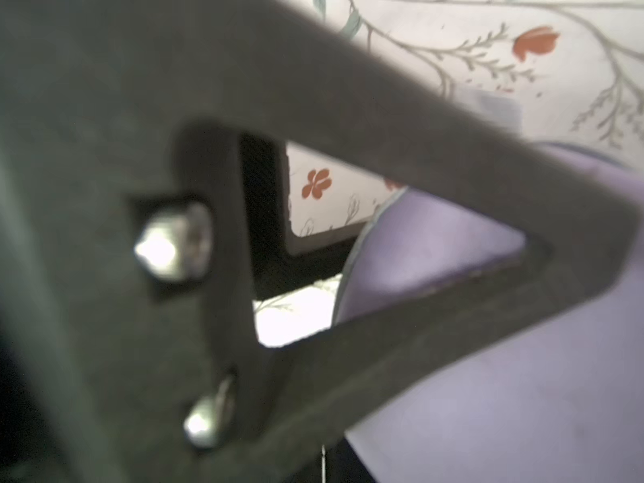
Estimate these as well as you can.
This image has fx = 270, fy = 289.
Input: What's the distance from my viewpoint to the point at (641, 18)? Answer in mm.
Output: about 94mm
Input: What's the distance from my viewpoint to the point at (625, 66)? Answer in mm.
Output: about 92mm
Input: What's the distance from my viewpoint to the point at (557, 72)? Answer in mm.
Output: about 101mm
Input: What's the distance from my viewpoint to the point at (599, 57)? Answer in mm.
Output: about 96mm
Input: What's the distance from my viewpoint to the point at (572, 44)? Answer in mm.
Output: about 102mm
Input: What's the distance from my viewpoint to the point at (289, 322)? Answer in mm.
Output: about 121mm
